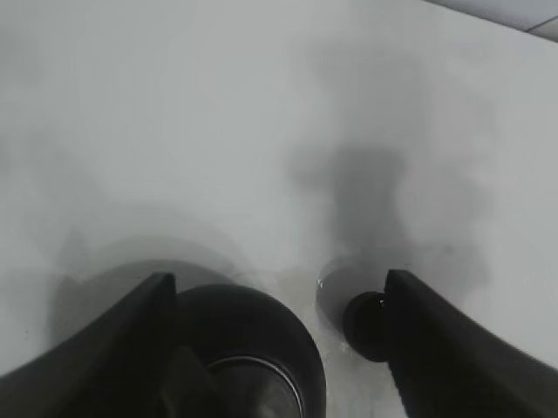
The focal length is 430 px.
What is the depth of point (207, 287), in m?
0.290
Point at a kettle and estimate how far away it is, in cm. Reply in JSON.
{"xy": [254, 349], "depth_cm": 25.6}
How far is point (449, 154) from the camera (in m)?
0.425
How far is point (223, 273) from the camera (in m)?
0.346
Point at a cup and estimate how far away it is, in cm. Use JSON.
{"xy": [366, 326], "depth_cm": 35.6}
